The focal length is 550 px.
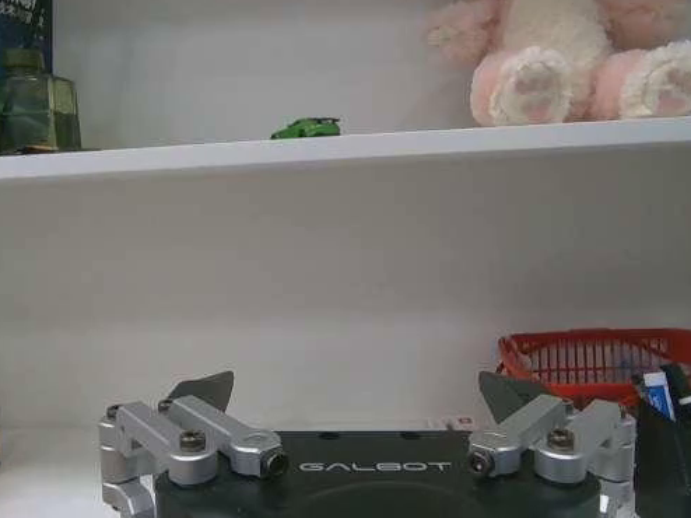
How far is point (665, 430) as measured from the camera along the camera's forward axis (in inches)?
17.58

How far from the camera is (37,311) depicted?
70.9 cm

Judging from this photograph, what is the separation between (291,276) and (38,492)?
36.2 centimetres

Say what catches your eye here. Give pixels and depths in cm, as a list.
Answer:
- red basket (635, 352): 66.8 cm
- tiny green toy car (307, 126): 49.2 cm

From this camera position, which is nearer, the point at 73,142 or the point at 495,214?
the point at 73,142

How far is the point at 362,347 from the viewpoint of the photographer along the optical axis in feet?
2.284

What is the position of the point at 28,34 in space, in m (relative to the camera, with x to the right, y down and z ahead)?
(-0.368, -0.261, 0.622)

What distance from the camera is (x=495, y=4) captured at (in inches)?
20.99

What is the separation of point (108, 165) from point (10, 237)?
0.356 meters

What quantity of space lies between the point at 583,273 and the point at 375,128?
1.007 ft

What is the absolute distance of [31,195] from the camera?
2.259 ft

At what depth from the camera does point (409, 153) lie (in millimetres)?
428

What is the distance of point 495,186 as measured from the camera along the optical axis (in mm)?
662

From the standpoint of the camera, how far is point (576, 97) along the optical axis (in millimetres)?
501

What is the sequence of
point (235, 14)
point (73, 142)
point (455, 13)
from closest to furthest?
point (455, 13)
point (73, 142)
point (235, 14)

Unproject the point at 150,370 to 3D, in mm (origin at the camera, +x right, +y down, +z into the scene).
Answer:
(-256, 146, 714)

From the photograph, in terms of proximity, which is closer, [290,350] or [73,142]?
[73,142]

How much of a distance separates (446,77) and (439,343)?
1.053 ft
